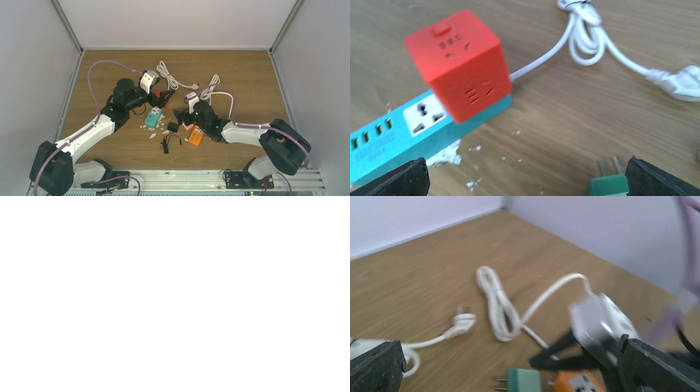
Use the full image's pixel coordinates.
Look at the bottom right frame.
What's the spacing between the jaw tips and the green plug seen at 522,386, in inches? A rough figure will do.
10in.
